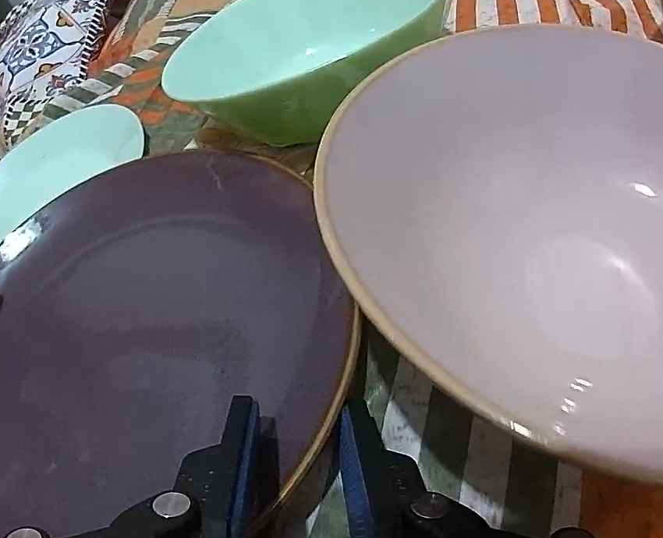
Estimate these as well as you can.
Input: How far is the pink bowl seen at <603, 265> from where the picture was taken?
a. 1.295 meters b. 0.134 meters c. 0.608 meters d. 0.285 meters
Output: b
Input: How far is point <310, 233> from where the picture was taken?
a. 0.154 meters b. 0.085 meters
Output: a
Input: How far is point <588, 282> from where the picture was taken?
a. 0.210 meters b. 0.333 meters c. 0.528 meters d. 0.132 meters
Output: d
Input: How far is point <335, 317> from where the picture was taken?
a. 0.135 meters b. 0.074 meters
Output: a
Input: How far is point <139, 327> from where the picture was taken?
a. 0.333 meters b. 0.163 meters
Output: b
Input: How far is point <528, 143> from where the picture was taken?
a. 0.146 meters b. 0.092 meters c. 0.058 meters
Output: a
